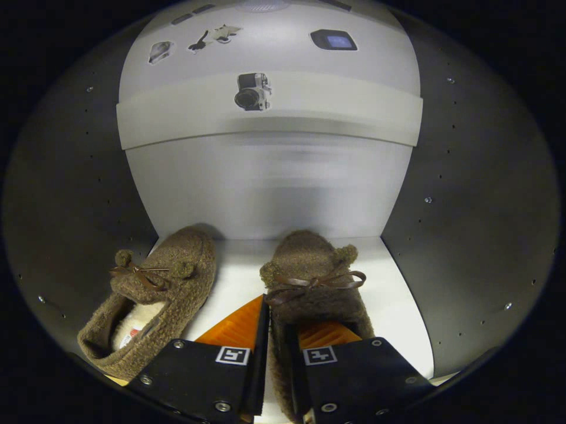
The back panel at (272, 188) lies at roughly 0.213 meters from the camera.
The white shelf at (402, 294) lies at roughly 0.173 meters from the camera.
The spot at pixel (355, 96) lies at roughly 0.151 meters from the camera.
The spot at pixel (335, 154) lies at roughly 0.190 meters from the camera.
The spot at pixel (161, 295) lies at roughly 0.112 meters from the camera.
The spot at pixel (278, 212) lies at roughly 0.233 meters from the camera.
